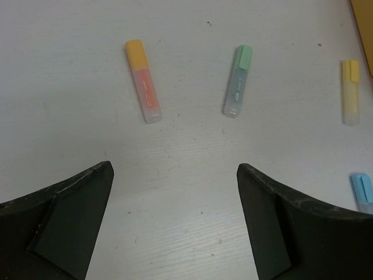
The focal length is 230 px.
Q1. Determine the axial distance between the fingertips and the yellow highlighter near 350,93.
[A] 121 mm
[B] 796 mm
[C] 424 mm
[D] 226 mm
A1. [D] 226 mm

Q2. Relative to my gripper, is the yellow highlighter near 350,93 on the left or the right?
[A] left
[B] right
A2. [B] right

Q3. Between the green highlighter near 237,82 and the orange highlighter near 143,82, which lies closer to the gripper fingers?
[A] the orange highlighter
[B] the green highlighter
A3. [A] the orange highlighter

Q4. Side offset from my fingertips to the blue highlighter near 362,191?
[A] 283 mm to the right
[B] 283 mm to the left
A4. [A] 283 mm to the right

